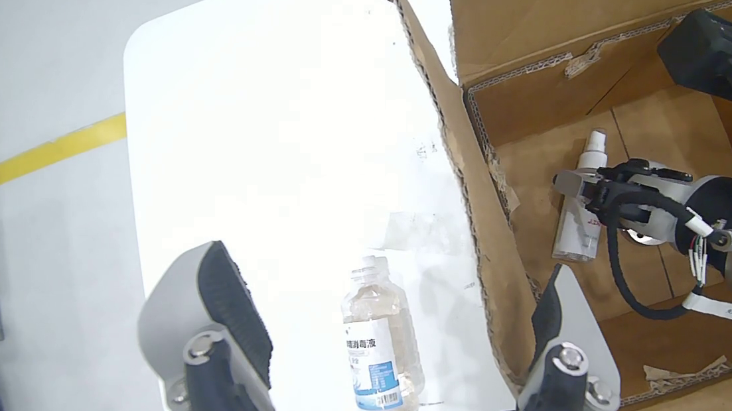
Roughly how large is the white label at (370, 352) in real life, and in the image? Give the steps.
Real size ≈ 9.0 cm
Endpoints: (365, 321), (380, 409)
Size in the image = √((380 - 365)² + (409 - 321)²) = 89 px
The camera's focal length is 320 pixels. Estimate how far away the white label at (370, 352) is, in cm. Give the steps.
Depth = focal length · real size / size in the image = 320 · 9.0 / 89 = 32.4 cm
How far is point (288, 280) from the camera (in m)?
0.397
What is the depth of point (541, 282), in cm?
35.1
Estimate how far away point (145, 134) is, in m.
0.426
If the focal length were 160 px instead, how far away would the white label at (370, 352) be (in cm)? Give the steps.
Depth = focal length · real size / size in the image = 160 · 9.0 / 89 = 16.2 cm
